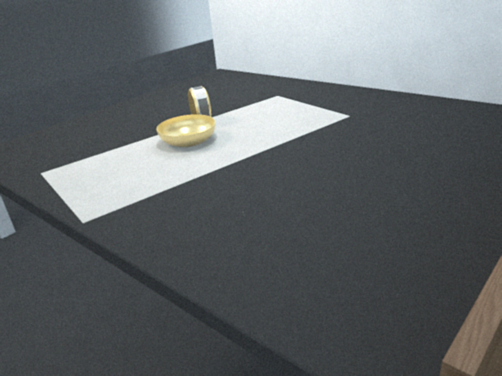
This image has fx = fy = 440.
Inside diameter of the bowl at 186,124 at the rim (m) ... 0.127 metres
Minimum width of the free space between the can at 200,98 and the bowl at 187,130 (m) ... 0.010 metres
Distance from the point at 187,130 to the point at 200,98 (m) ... 0.081 metres
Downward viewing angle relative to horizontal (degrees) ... 29°
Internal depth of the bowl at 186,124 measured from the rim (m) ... 0.035 metres
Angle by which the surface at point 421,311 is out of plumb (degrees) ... 90°
